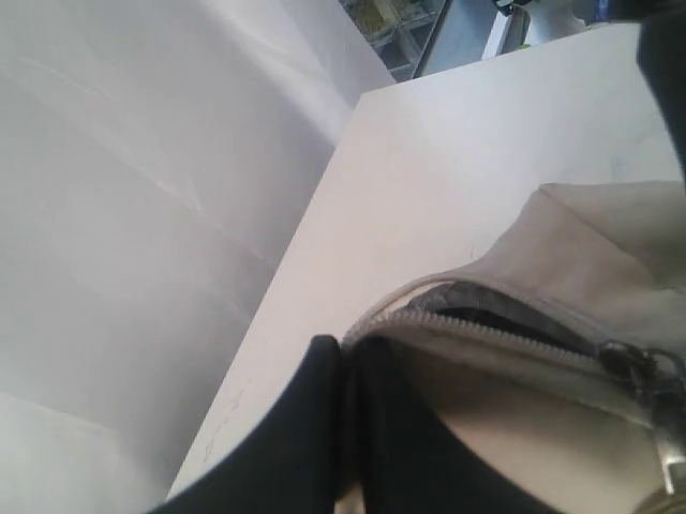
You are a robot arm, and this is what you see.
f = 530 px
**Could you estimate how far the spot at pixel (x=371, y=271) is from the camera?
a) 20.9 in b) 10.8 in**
a) 20.9 in

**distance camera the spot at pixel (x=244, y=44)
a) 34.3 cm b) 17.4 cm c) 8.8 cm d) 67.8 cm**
d) 67.8 cm

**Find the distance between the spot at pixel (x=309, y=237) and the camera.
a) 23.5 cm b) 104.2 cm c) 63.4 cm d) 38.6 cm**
c) 63.4 cm

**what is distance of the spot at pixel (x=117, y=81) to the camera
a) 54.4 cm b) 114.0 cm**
a) 54.4 cm

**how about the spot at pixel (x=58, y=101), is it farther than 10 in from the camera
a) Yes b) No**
a) Yes

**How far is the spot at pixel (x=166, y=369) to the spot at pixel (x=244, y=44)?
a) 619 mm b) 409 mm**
b) 409 mm

